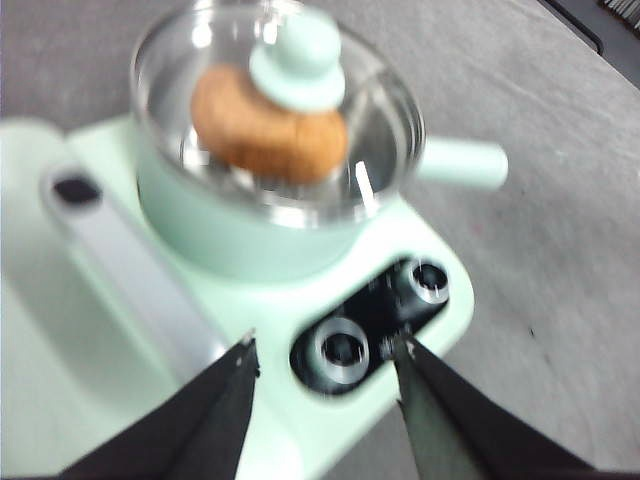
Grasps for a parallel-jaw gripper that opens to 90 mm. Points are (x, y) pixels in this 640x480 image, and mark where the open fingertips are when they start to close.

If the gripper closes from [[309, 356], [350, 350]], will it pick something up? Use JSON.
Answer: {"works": false, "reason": "too_narrow"}

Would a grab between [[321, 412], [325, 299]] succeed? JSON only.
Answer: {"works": false, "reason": "blocked"}

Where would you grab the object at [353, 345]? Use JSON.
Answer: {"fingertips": [[272, 358], [383, 352]]}

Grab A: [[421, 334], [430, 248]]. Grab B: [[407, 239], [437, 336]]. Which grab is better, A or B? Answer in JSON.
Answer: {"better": "A", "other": "blocked"}

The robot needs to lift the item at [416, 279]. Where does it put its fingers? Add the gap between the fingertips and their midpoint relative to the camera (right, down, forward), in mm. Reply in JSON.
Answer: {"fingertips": [[413, 328], [421, 248]], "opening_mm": 64, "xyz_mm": [62, 31, 313]}

